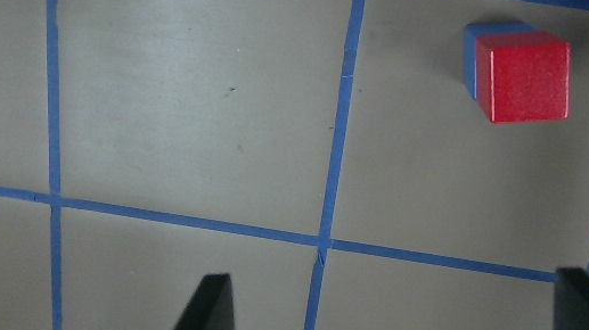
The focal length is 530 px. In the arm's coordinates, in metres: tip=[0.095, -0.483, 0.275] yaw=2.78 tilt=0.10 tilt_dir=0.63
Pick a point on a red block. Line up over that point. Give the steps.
Red block: pixel (524, 66)
Going straight down, the gripper lands at: (385, 94)
Offset right in the image ≈ 0.085 m
Offset up in the image ≈ 0.038 m
Image right, in the arm's axes = (cos(yaw), sin(yaw)) = (cos(2.78), sin(2.78)) = (-0.935, 0.354)
Image up, in the arm's axes = (-sin(yaw), cos(yaw)) = (-0.354, -0.935)
Move = offset right × image right + offset up × image up = 0.085 × (-0.935, 0.354) + 0.038 × (-0.354, -0.935) = (-0.093, -0.005) m
Target = tip + move = (0.095, -0.483) + (-0.093, -0.005) = (0.002, -0.488) m
Distance to move = √((-0.093)² + (-0.005)²) = 0.093 m
Already lined up (within 0.02 m)? 0.093 ≥ 0.02, so no
